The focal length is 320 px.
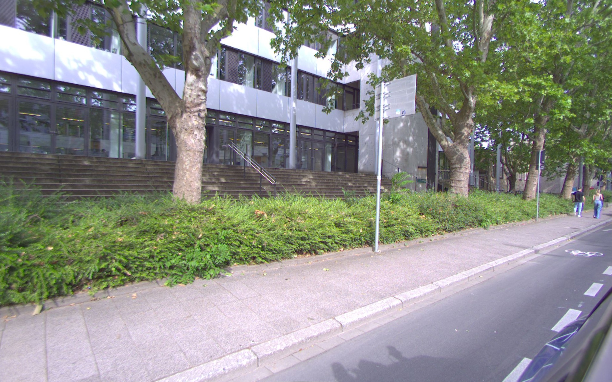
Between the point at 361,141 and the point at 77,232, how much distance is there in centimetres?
2136

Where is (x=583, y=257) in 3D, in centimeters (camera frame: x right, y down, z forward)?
(651, 156, 732)

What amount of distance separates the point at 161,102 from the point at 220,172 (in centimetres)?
839

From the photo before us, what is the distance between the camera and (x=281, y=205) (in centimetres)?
638

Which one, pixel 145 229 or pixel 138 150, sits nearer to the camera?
pixel 145 229

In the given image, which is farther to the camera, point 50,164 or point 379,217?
point 50,164

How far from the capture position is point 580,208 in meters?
18.9

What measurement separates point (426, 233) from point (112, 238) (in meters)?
7.34

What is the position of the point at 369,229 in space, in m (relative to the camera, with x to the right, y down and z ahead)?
(1.50, 0.89, 7.00)

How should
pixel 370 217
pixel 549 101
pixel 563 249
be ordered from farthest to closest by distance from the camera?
pixel 549 101 → pixel 563 249 → pixel 370 217

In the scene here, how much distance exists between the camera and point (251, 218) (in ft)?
18.3

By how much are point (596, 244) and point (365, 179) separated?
11.0 m

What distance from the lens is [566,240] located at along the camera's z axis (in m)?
9.91

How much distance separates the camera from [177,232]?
13.8ft

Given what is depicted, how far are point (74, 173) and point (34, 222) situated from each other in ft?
21.5

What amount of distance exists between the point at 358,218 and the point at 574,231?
969cm

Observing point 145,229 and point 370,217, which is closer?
point 145,229

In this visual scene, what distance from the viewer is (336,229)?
6.14 metres

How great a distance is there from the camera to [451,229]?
9.47m

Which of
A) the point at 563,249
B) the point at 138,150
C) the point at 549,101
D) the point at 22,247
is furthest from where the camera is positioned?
the point at 549,101

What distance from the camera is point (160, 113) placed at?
22.1 m

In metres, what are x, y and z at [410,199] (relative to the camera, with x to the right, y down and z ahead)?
(3.43, 0.37, 9.97)

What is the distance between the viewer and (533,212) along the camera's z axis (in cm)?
1465
